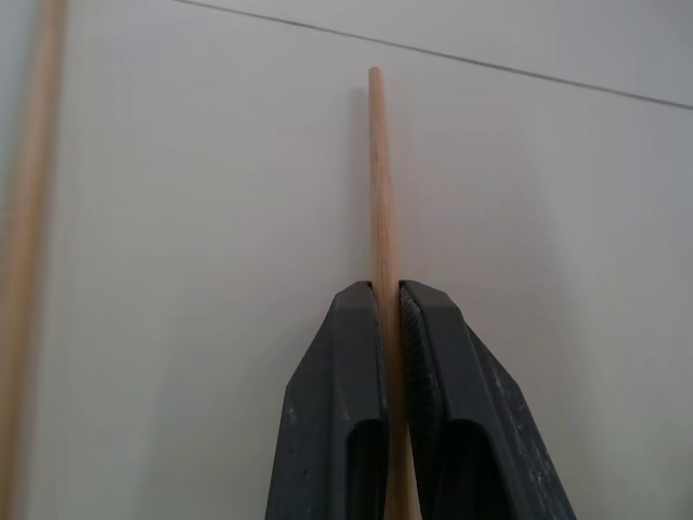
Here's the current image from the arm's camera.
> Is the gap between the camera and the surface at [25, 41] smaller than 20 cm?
Yes
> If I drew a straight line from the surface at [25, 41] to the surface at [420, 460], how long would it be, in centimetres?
Around 15.0 cm
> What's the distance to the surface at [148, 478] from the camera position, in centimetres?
Around 8.2 cm
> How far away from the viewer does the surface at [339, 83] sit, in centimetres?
Around 13.7 cm
